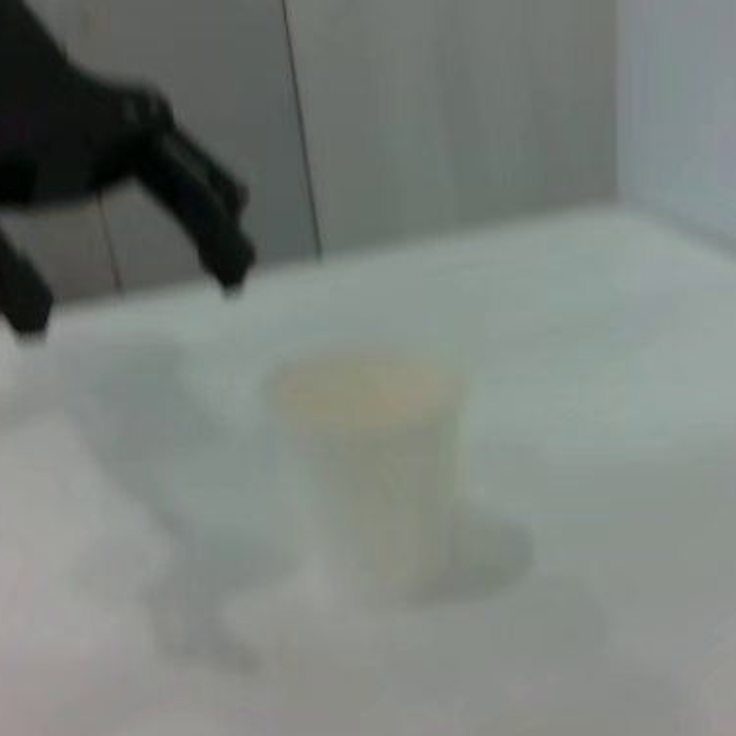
I'm curious how long the cup at (351, 409) is.

3.7 inches

Quick check: width of the cup at (351, 409)?

2.4 inches

For this image, determine the depth of the cup at (351, 409).

17.5 inches

